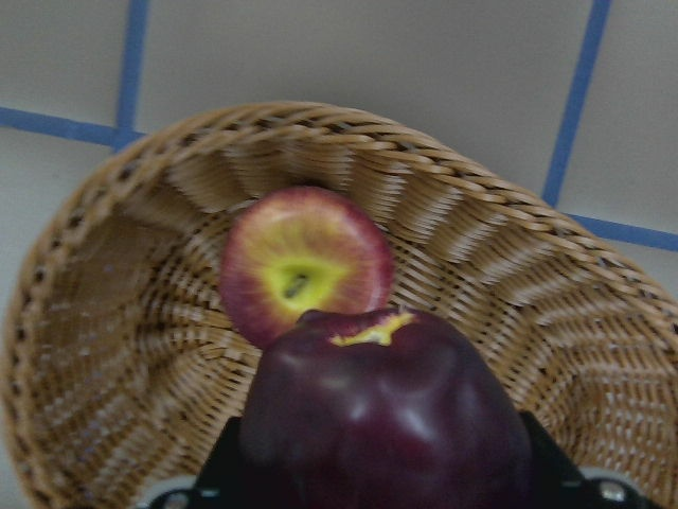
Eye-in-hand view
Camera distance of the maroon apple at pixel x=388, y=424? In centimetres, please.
13.2 centimetres.
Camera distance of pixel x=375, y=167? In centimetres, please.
21.5 centimetres.
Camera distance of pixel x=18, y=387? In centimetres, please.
20.4 centimetres.
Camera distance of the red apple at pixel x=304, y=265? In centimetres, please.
19.5 centimetres.
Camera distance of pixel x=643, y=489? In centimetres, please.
25.2 centimetres.
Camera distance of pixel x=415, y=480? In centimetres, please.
13.1 centimetres.
